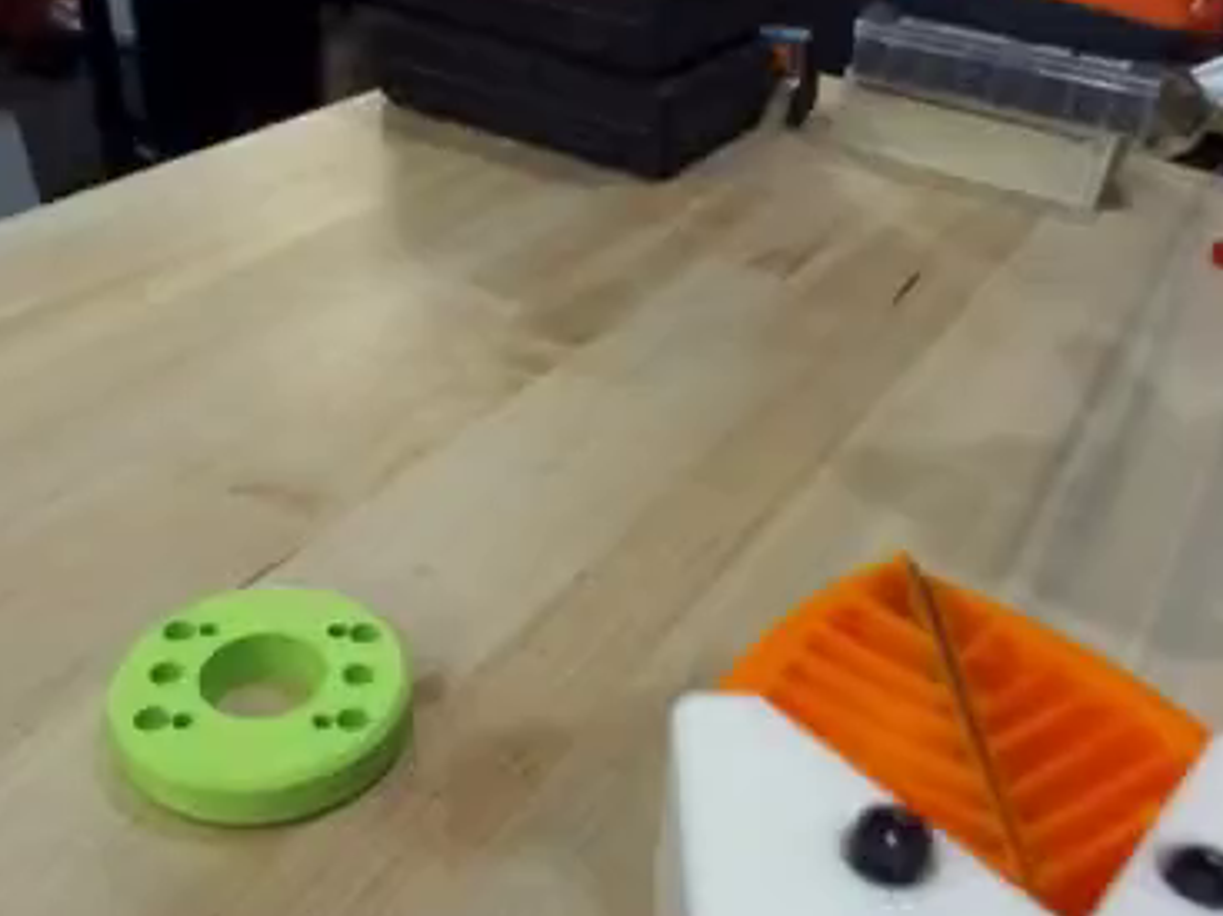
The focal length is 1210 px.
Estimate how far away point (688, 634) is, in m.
0.43
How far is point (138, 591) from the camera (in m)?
0.43
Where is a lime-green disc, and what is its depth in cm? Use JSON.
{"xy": [238, 764], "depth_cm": 34.4}
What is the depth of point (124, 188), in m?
0.70
